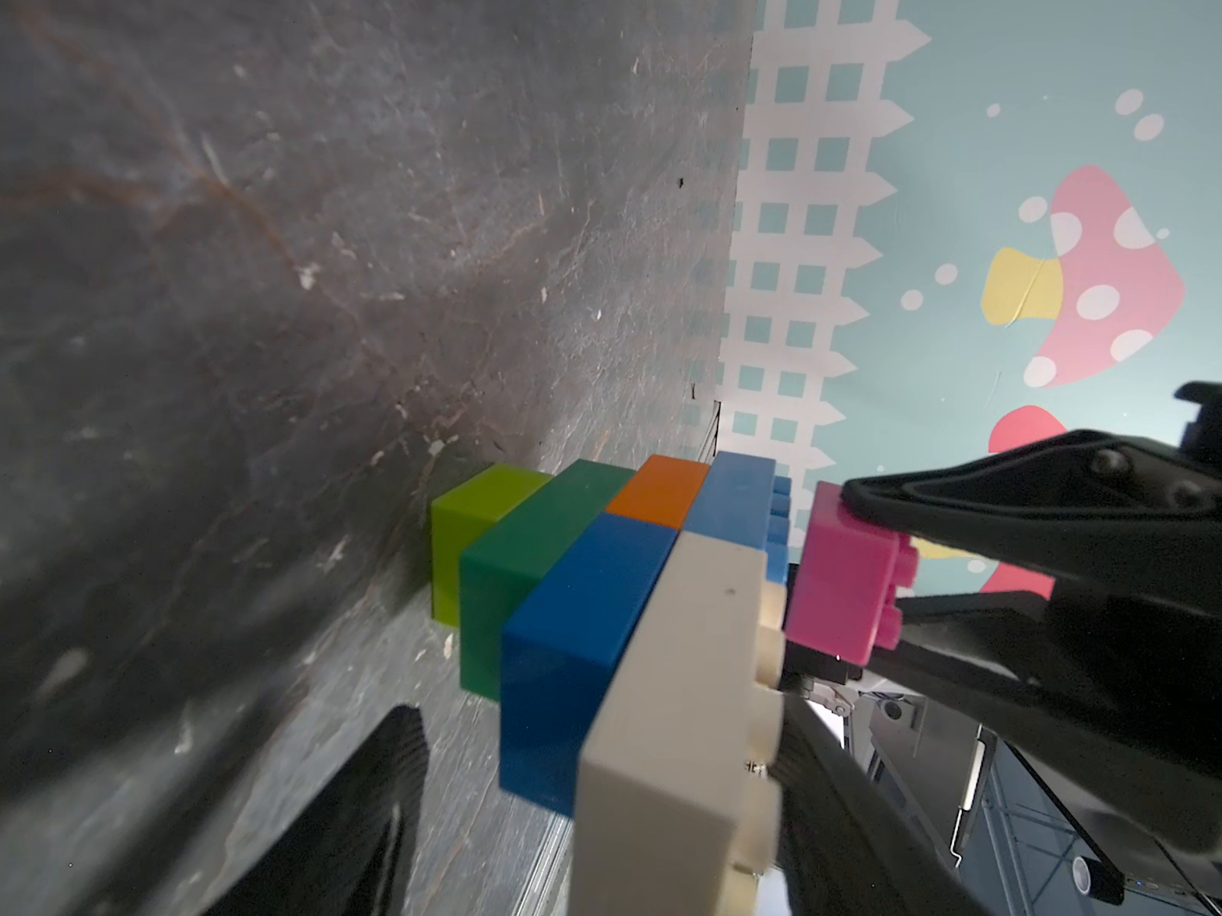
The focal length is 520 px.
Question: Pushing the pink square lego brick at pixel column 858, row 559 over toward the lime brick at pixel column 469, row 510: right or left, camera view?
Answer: left

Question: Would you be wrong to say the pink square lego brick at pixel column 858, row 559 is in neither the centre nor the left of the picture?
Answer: no

